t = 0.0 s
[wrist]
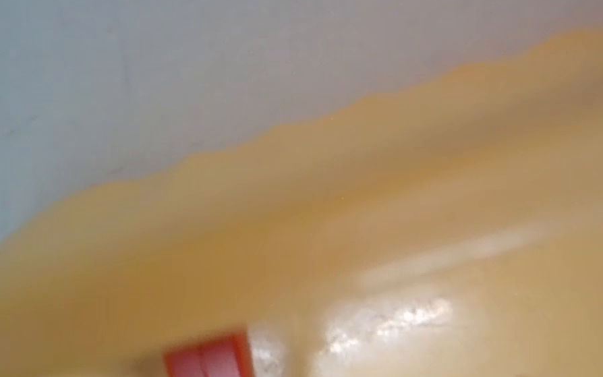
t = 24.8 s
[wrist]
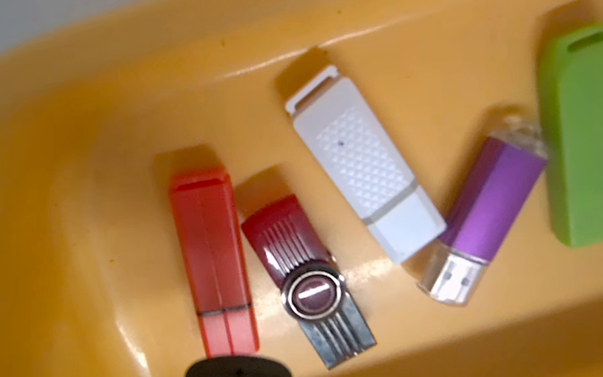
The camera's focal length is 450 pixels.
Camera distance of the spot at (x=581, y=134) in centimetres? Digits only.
13.0
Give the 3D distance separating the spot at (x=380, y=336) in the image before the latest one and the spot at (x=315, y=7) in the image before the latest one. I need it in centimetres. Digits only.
6.5
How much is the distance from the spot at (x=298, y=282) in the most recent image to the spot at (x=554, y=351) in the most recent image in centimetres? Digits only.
9.9
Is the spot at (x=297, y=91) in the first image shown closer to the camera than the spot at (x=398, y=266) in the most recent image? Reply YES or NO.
YES
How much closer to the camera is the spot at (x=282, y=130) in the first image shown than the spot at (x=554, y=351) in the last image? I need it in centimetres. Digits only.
8.2
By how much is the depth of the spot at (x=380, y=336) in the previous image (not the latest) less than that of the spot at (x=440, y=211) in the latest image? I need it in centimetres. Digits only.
3.8
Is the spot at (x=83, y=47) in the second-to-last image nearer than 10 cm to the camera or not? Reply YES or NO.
YES
